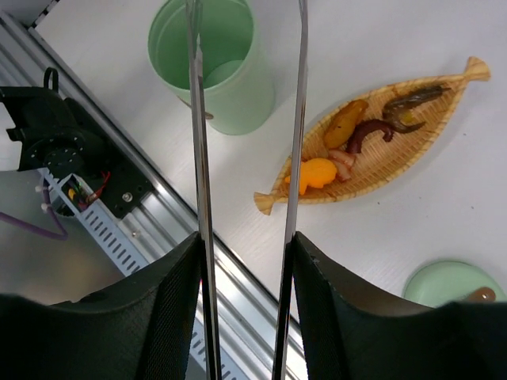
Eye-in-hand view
Prompt: For alignment with the leaf-shaped dish at (381, 161), would you move the gripper left or right?
Response: right

Prompt: How far ahead along the tool axis is the leaf-shaped dish at (381, 161) from the TCP?
Response: 0.192 meters

